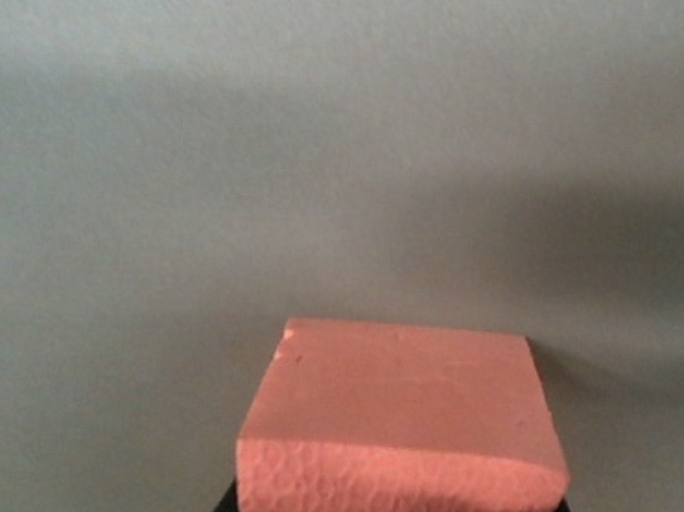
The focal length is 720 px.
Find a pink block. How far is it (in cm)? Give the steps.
Location: (399, 452)
Edge pixels: (241, 497), (558, 502)
Size in pixels = √((558 - 241)² + (502 - 497)²) = 317 px
Actual size ≈ 5.7 cm
Depth = focal length × actual size / size in pixels = 720 × 5.7 / 317 = 12.9 cm
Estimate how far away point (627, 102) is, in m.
0.166
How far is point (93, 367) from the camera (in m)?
0.178
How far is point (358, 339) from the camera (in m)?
0.168
